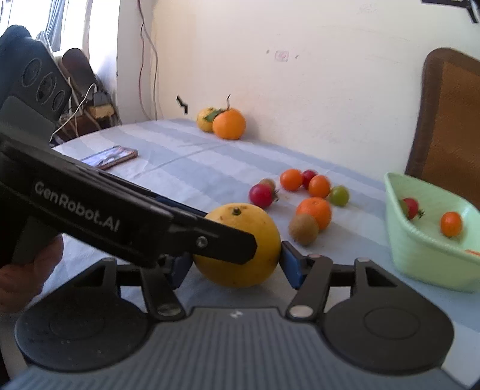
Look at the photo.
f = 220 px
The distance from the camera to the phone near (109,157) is 35.4 centimetres.
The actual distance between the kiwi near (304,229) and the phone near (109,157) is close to 34.8 centimetres.
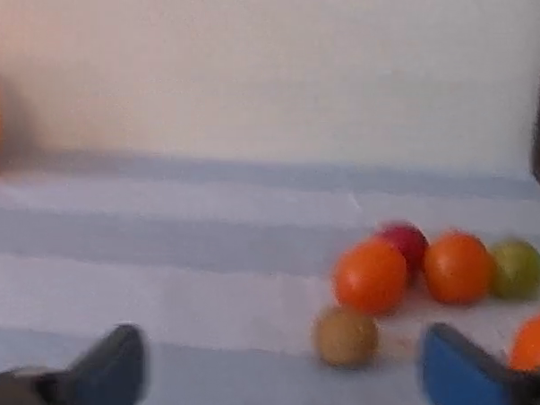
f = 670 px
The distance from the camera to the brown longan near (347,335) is 22.7 centimetres.
